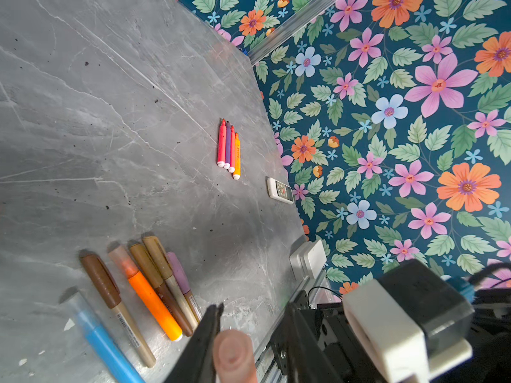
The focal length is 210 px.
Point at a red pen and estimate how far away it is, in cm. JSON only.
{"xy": [222, 126], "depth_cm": 48.1}
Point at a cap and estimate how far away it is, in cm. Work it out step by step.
Location: (94, 266)
Opposite edges: (87, 254), (117, 304)
Apparent span = sqrt((117 - 87)^2 + (304 - 254)^2) = 58 px
Actual span: about 5.9 cm
Distance = focal length * actual span / apparent span = 210 * 5.9 / 58 = 21.4 cm
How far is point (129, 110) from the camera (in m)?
0.314
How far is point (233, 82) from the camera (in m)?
0.612
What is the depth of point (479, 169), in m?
0.547
